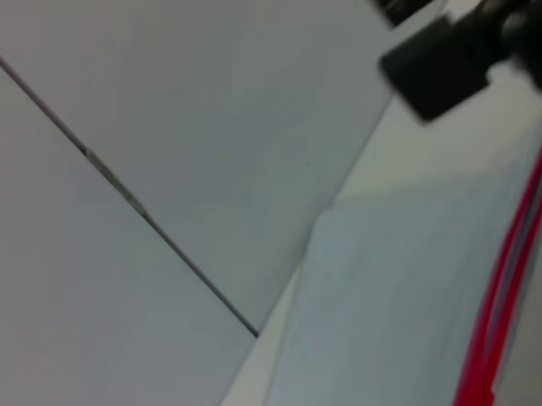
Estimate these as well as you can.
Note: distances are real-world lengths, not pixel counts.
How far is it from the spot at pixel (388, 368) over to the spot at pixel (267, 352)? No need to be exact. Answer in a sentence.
They're about 0.09 metres apart.
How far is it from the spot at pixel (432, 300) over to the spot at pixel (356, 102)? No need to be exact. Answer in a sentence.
They're about 0.18 metres apart.
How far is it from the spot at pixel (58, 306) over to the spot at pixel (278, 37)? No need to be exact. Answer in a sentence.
They're about 0.22 metres apart.
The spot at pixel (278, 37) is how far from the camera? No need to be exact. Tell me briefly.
About 0.47 metres from the camera.
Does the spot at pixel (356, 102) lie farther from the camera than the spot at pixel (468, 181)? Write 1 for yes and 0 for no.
1
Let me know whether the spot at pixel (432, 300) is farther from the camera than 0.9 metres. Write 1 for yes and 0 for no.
0
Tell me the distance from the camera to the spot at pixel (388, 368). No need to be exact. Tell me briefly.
Looks like 0.39 metres.
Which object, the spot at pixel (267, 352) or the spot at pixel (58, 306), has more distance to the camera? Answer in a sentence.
The spot at pixel (267, 352), it's more distant.
